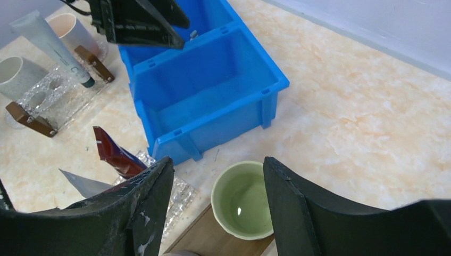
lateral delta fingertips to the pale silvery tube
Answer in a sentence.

The side offset from the fingertips to the pale silvery tube works out to 0.326 m to the left.

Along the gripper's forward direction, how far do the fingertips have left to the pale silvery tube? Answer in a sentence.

For the fingertips to be even with the pale silvery tube, the arm must advance 0.305 m.

